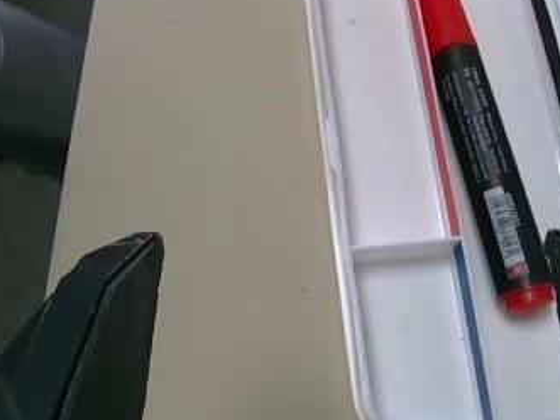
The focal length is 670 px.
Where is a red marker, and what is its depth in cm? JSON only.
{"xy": [483, 175], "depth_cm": 21.6}
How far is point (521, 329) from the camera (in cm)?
20.8
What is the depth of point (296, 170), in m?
0.23
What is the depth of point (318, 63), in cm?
24.3
